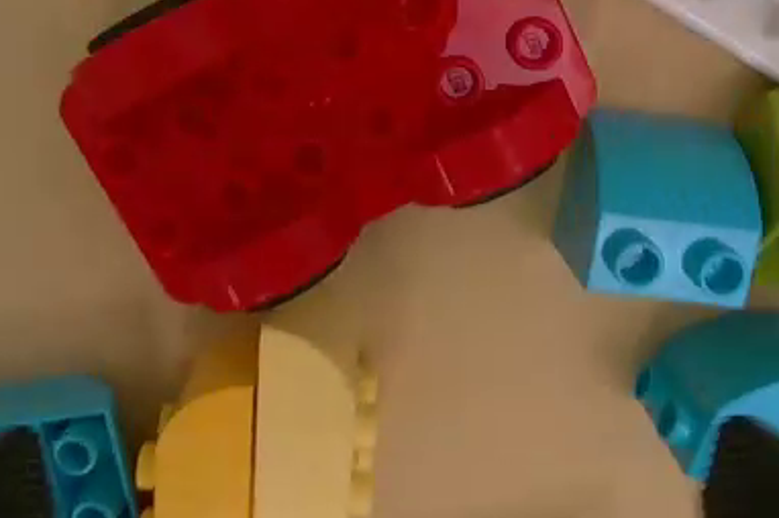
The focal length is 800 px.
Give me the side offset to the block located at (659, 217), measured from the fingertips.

Right by 2.1 in

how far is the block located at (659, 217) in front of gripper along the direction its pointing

Around 2.5 in

